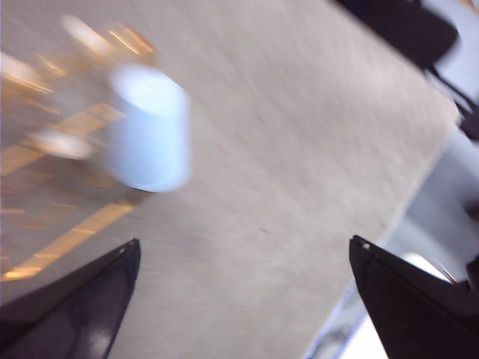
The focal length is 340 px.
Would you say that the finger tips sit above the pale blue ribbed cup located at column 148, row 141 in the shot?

No.

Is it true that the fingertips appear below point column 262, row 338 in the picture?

No.

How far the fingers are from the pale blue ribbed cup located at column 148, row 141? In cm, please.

Distance is 23.1 centimetres.

